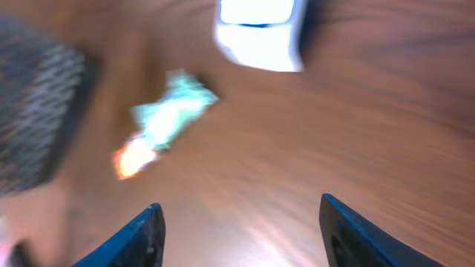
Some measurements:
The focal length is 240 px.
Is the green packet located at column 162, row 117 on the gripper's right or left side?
Left
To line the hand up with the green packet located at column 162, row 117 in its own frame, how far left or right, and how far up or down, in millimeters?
Left by 109 mm / down by 56 mm
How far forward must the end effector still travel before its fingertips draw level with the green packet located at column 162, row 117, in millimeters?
259 mm
